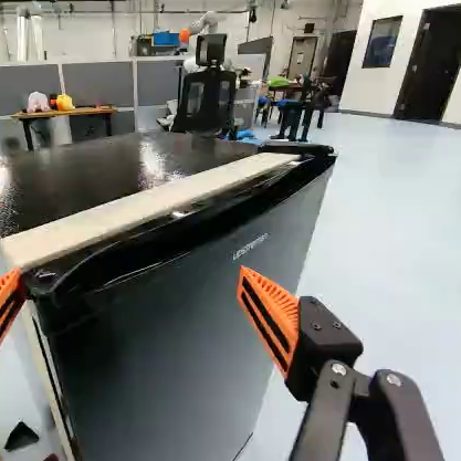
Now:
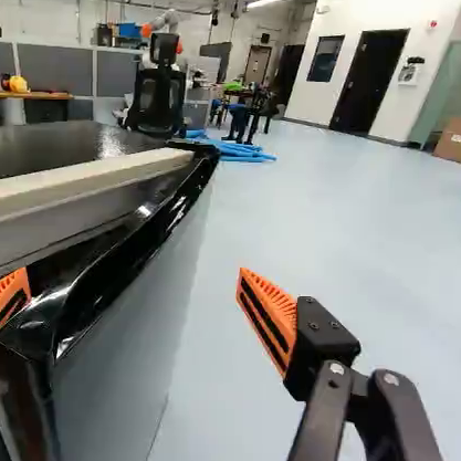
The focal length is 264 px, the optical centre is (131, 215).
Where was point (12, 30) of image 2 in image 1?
[54, 52]
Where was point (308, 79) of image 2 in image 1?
[364, 66]
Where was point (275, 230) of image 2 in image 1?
[349, 235]
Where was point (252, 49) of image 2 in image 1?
[295, 41]
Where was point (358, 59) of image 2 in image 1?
[422, 39]
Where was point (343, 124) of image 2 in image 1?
[409, 112]
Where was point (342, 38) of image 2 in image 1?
[399, 18]
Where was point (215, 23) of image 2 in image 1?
[253, 20]
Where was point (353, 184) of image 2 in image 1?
[434, 178]
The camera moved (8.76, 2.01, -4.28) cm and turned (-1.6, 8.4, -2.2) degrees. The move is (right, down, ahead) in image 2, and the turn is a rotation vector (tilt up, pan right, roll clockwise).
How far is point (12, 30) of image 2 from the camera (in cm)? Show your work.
In image 1: (54, 52)
Lens distortion: small
Without the rotation = (54, 52) rotated by (1.6, -8.4, 2.2) degrees = (15, 28)
Disparity in x = 15 − 12 = 3 px, too small to triangulate
Depth by eye ≈ 658.2 cm
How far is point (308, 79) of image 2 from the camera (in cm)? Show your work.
In image 1: (364, 66)
Lens distortion: too large to triangulate
Depth by eye ≈ 684.0 cm
